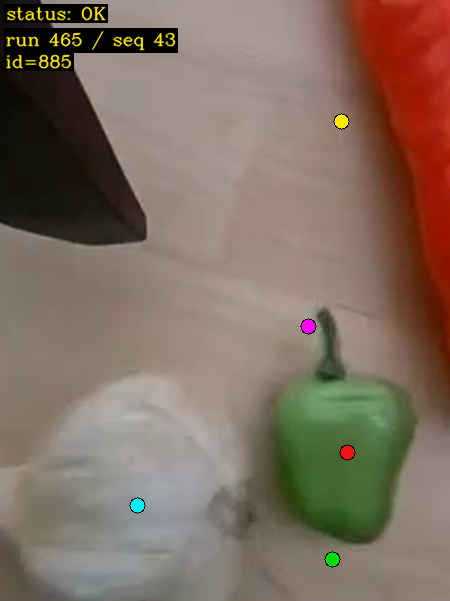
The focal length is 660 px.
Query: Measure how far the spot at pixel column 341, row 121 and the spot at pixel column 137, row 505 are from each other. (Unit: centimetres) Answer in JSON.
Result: {"result_cm": 9.2}
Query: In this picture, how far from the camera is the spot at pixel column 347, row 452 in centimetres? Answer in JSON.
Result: {"result_cm": 11.8}
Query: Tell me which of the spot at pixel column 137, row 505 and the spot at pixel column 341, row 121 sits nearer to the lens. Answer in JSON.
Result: {"result": "spot at pixel column 137, row 505"}
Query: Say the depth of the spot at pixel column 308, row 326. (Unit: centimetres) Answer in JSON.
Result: {"result_cm": 14.2}
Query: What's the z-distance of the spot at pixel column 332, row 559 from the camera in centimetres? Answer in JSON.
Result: {"result_cm": 13.6}
